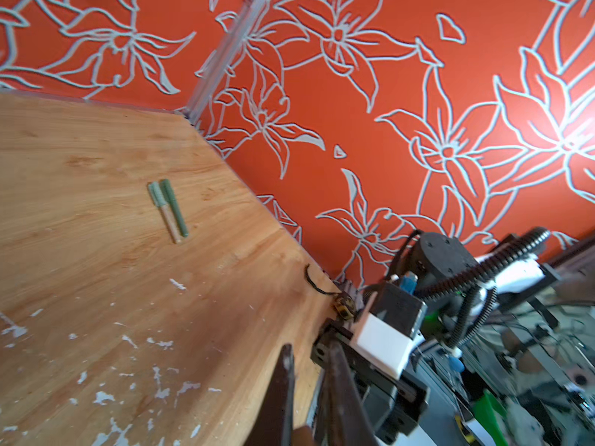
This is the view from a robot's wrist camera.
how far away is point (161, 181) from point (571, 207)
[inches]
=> 36.6 inches
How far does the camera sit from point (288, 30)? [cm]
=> 67.4 centimetres
